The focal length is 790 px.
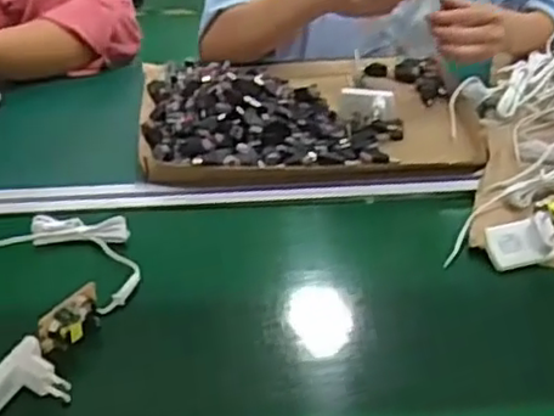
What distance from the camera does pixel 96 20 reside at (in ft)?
3.32

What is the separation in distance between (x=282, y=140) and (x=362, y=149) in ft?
0.28

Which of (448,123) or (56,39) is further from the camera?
(56,39)

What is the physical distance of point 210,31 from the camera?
1.03 m

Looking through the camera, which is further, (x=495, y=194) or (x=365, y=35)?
(x=365, y=35)

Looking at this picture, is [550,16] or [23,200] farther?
[550,16]

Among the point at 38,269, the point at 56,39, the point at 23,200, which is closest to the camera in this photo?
the point at 38,269

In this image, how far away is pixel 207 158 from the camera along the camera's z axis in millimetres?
778

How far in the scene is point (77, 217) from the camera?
71.5 centimetres

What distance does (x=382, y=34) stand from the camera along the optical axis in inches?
44.10

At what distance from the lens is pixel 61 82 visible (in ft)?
3.38

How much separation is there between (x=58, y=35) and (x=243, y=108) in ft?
0.98

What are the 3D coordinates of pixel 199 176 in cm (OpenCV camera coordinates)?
(-7.7, -3.1, 78.3)

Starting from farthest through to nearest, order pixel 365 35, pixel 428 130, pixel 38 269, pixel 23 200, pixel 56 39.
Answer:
pixel 365 35, pixel 56 39, pixel 428 130, pixel 23 200, pixel 38 269

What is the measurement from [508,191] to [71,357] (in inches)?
16.66

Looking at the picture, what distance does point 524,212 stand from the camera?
74.7cm

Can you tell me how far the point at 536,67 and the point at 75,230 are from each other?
0.60 meters

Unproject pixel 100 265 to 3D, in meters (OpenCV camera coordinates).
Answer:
(-0.152, 0.049, 0.676)

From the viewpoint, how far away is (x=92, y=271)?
2.212ft

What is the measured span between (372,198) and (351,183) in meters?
0.03

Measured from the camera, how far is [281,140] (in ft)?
2.73

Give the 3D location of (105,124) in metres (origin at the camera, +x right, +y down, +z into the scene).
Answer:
(-0.236, -0.114, 1.080)

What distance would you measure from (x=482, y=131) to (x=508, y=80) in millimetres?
96
